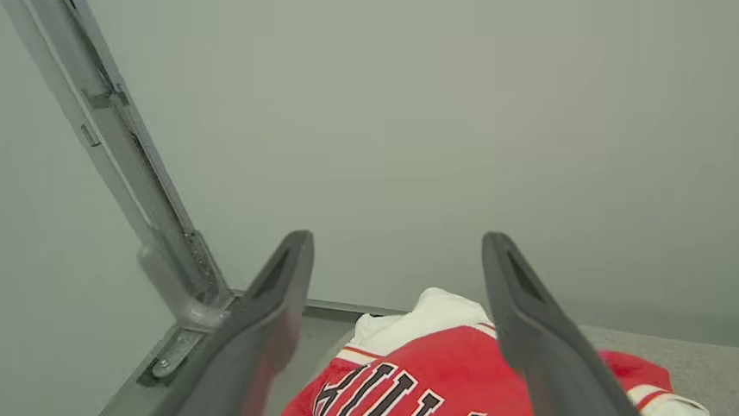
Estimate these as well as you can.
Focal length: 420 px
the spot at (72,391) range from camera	59.5cm
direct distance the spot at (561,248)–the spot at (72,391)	71.8cm
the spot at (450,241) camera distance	61.0cm
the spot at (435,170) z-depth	56.0cm
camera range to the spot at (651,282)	53.2cm
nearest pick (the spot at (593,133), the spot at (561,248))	the spot at (593,133)
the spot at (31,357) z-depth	54.5cm
